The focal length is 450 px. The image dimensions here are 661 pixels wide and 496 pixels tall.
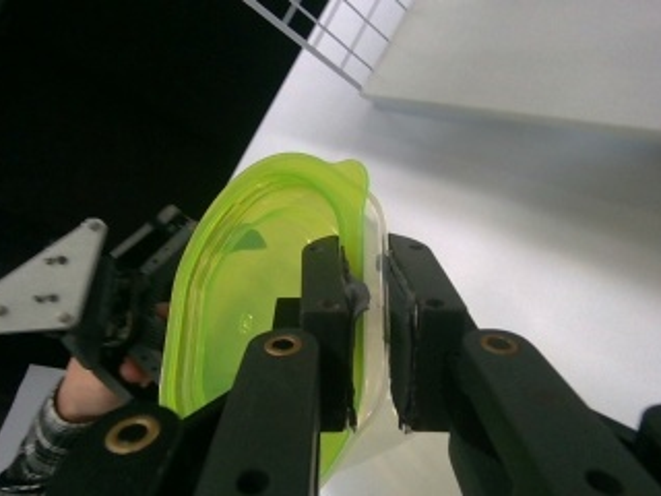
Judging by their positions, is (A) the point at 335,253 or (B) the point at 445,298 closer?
(B) the point at 445,298

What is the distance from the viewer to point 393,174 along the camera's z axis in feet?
0.949

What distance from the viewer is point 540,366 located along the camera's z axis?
68 millimetres

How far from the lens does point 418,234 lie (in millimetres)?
253

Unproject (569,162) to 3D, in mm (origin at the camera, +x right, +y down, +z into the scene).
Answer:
(104, -37, 197)

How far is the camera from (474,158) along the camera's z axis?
242 millimetres

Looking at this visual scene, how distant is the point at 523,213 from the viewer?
0.206m

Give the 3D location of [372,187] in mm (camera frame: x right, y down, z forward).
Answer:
(28, -41, 302)

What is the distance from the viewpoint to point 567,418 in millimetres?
57

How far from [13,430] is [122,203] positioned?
0.686 metres

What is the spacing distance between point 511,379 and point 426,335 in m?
0.019

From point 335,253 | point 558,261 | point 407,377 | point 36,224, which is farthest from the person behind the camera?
point 36,224

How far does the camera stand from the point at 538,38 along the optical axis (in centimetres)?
21.6

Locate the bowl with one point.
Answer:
[259,269]

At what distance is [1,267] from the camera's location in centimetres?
103.2

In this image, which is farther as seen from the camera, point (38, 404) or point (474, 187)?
point (38, 404)

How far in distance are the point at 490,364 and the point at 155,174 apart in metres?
1.185

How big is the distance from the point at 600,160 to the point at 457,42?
0.394 feet
